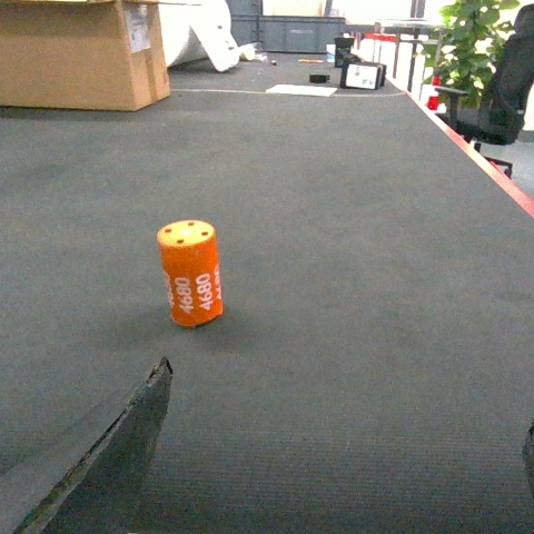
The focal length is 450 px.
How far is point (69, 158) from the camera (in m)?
0.81
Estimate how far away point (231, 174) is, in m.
0.75
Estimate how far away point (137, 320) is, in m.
0.39
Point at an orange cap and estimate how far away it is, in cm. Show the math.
Location: (187, 241)
Endpoints: (183, 220), (201, 323)
Apparent size = √((201 - 183)² + (323 - 220)²) = 105 px
True size ≈ 8.8 cm
Depth = focal length · true size / apparent size = 450 · 8.8 / 105 = 37.7 cm
